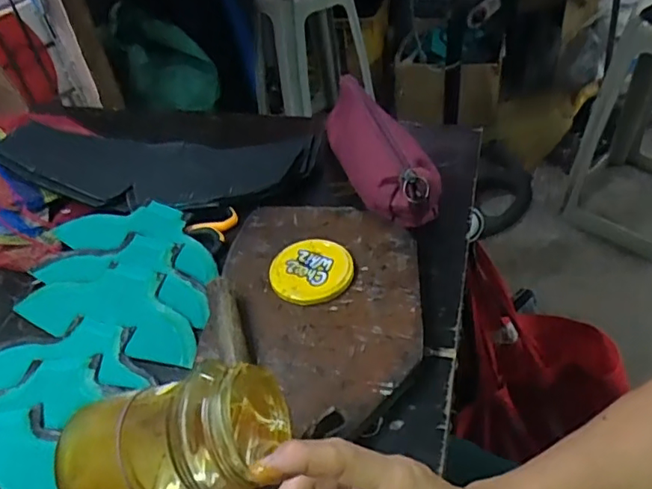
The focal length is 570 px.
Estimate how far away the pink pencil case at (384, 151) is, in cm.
58.3
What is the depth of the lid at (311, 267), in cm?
48.8
